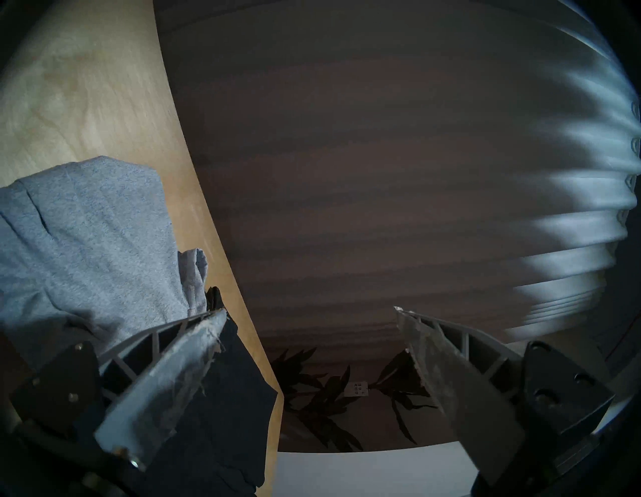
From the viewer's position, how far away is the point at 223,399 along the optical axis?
1.216ft

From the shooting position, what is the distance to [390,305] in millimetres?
1241

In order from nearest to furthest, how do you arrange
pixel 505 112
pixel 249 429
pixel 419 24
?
pixel 249 429
pixel 419 24
pixel 505 112

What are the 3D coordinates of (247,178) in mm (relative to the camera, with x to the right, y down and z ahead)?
(-260, -258, 904)

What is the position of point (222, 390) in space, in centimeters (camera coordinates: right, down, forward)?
(-15.1, 23.4, 37.0)

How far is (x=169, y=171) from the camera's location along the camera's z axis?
31.3 centimetres

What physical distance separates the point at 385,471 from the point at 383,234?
872mm

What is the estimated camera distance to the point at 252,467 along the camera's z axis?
417mm

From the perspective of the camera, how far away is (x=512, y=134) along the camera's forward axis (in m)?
0.786

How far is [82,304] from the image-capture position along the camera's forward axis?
0.499 ft

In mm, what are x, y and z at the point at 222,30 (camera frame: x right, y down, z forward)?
(-287, -665, 632)

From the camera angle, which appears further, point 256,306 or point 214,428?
point 256,306

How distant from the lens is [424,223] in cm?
98.3

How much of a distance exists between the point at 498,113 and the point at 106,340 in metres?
1.142

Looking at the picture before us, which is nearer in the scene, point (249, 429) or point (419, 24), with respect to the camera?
point (249, 429)

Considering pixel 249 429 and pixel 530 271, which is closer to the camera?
pixel 249 429

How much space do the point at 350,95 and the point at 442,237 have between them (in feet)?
2.218

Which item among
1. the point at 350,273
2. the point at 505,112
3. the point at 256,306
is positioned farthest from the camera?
the point at 256,306

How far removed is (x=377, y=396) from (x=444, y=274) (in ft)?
2.375

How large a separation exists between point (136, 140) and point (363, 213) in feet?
2.680

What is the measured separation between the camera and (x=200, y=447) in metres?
0.254

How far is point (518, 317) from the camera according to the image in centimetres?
133.0

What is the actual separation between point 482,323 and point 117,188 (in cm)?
172.0
